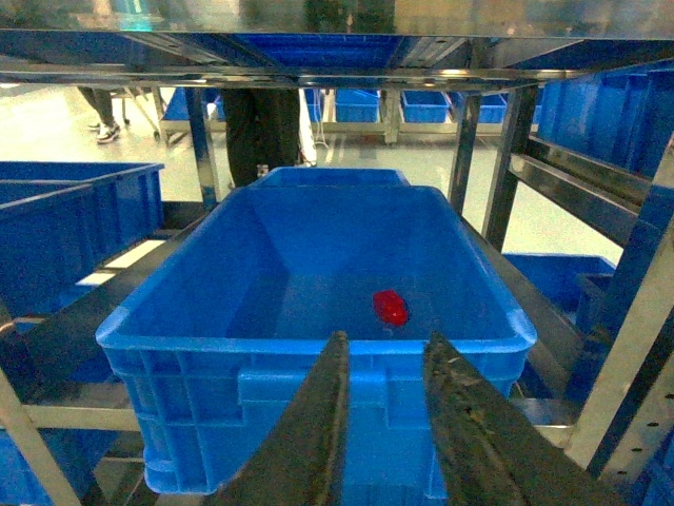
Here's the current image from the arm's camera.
The true width of the red block is 4.6 centimetres.
The z-distance from the camera to the red block is 60.6 centimetres.
The real-world distance between the red block and the steel rail is approximately 42.5 centimetres.
The steel rail is at a depth of 75.8 centimetres.
